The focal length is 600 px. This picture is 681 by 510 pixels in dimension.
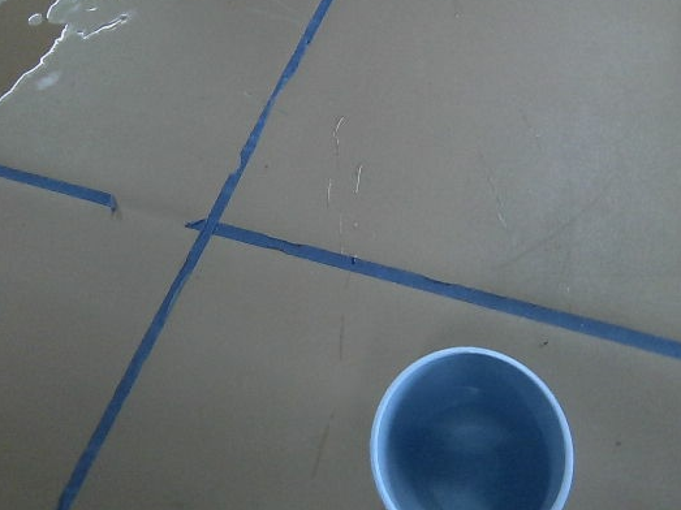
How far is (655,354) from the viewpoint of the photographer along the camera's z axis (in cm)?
32.8

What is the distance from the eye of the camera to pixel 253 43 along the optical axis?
1.654ft

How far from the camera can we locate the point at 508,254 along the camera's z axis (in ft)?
1.225

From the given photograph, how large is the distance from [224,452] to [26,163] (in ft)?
0.982

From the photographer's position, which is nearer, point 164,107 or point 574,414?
point 574,414

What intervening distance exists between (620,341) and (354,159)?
0.212m

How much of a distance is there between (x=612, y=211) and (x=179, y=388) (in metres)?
0.294

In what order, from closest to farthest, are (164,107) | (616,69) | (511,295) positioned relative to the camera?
1. (511,295)
2. (616,69)
3. (164,107)

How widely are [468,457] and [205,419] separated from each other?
0.158 meters

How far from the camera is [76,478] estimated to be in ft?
1.224

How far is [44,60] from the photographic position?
1.803 feet

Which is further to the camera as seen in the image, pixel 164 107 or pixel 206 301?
pixel 164 107

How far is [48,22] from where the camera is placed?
1.876 feet

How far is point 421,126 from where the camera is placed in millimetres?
430

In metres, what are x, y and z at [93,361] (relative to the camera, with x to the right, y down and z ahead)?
(-0.162, 0.069, 0.406)

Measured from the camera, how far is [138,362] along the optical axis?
39.8 centimetres

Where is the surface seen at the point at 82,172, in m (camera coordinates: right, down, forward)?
(-0.201, -0.065, 0.481)

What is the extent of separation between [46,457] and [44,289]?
11.8 cm

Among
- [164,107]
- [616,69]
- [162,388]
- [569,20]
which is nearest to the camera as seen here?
[162,388]

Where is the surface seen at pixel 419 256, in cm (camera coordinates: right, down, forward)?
(5.1, 0.1, 38.6)

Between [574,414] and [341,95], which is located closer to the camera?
[574,414]

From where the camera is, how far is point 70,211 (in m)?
0.466

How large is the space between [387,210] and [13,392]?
0.897 ft
